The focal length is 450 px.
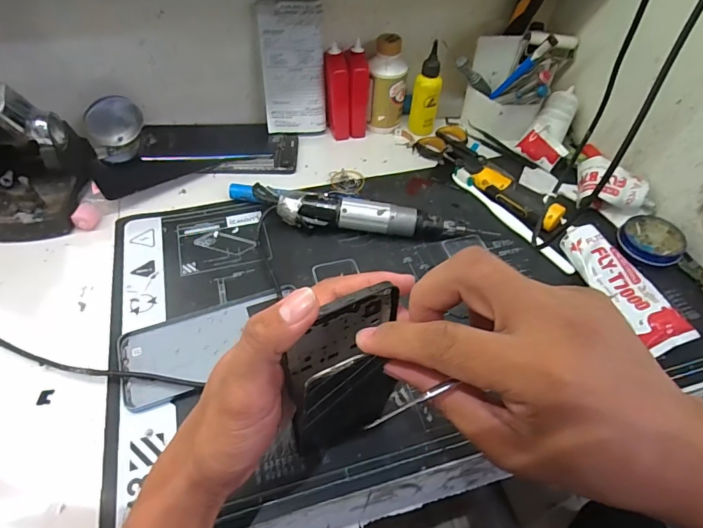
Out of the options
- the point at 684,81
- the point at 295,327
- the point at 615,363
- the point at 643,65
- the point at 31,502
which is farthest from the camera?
the point at 643,65

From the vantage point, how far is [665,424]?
18.1 centimetres

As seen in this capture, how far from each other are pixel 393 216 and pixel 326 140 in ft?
0.66

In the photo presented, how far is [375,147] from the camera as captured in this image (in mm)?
608

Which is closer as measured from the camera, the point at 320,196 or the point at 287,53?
the point at 320,196

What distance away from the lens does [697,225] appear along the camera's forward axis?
0.48m

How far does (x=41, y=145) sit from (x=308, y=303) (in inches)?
16.15

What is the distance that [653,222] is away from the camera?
0.50 m

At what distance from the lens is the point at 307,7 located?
1.676ft

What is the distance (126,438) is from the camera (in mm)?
346

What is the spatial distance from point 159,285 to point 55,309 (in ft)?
0.31

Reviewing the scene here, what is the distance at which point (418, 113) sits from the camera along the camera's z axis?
1.990 ft

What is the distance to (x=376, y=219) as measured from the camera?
473 mm

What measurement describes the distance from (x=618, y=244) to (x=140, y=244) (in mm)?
516

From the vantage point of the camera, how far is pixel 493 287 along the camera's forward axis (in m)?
0.18

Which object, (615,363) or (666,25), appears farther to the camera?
(666,25)

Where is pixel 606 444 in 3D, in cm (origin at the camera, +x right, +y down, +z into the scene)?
(9.9, 7.0, 17.4)

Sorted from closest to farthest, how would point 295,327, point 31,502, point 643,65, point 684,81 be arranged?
point 295,327, point 31,502, point 684,81, point 643,65

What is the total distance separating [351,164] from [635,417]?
0.46 m

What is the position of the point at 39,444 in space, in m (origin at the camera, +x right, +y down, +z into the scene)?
(-0.238, 0.137, 0.342)

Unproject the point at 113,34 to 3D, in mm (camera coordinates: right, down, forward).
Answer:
(-271, -261, 509)

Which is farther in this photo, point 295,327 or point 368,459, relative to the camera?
point 368,459

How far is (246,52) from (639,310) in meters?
0.52
